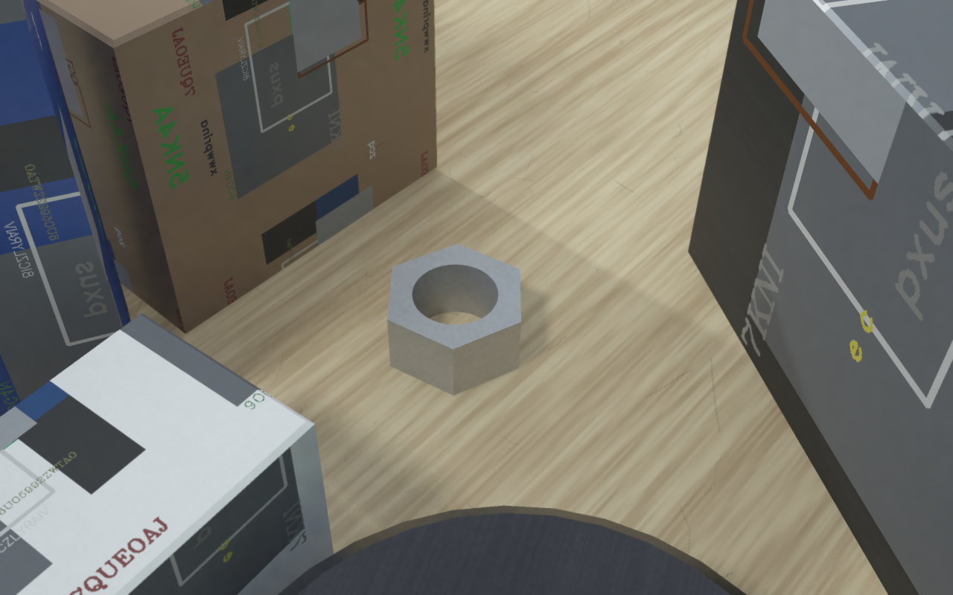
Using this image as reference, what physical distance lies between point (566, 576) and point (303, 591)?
1.38 inches

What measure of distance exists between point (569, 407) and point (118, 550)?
0.098m

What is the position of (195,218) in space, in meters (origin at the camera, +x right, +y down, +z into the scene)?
(-0.054, -0.015, 0.212)

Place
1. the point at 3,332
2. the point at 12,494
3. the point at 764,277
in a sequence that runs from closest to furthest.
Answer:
the point at 12,494, the point at 3,332, the point at 764,277

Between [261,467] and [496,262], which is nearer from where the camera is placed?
[261,467]

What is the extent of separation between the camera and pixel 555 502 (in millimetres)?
199

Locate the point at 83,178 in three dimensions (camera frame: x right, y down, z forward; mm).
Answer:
(-65, -20, 184)

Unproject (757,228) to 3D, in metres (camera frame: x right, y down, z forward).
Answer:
(0.053, -0.013, 0.210)

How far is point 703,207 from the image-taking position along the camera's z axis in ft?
0.766

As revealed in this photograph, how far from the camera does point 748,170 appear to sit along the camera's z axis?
20.9cm

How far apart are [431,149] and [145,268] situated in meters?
0.074

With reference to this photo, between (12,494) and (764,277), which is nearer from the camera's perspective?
(12,494)

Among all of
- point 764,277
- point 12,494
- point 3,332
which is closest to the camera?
point 12,494

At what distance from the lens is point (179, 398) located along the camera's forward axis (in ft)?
0.519

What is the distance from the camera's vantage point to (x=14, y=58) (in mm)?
147

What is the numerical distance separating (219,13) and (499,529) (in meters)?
0.102

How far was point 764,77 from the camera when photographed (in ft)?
0.647

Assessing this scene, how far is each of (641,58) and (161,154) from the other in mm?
151

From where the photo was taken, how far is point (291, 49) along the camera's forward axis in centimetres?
21.0

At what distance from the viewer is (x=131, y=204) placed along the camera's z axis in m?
0.209

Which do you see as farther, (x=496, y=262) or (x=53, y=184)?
(x=496, y=262)

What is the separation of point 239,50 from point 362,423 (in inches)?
2.86

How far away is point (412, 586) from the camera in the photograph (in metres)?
0.147
